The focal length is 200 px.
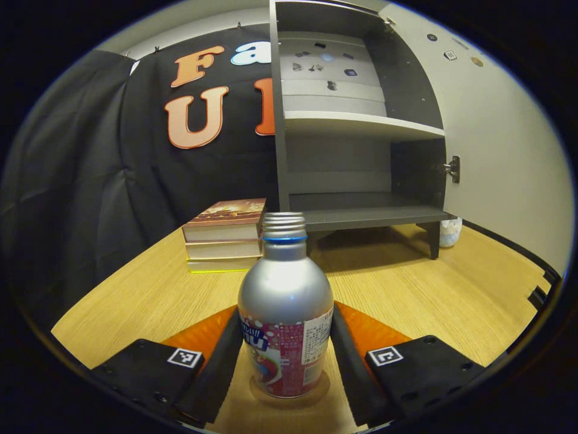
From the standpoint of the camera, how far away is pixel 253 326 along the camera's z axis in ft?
0.315

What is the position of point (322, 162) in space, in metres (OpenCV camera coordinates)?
(0.102, -0.187, 0.555)

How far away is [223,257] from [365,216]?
1.009 feet

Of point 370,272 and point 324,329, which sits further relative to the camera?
point 370,272

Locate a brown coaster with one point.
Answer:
(325, 386)

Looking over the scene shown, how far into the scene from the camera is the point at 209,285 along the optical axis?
347mm

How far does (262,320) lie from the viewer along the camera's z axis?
93 mm

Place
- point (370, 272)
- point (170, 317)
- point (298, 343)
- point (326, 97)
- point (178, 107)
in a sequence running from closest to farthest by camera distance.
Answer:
point (298, 343), point (170, 317), point (370, 272), point (326, 97), point (178, 107)

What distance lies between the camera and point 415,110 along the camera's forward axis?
0.365 meters

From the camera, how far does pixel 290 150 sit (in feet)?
1.781

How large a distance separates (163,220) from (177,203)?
0.149 m

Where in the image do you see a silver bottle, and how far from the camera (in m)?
(285, 301), 0.093 m

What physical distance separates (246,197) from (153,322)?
0.642 metres

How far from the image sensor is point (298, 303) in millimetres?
94

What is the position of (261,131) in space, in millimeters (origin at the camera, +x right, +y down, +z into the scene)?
(-106, -387, 695)

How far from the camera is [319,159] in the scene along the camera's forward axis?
21.74 inches

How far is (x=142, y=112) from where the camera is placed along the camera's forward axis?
621 mm

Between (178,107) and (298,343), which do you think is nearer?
(298,343)

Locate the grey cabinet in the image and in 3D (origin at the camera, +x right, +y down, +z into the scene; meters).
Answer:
(357, 211), at (0.135, -0.013, 0.362)

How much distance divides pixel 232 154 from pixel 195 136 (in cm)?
21.0
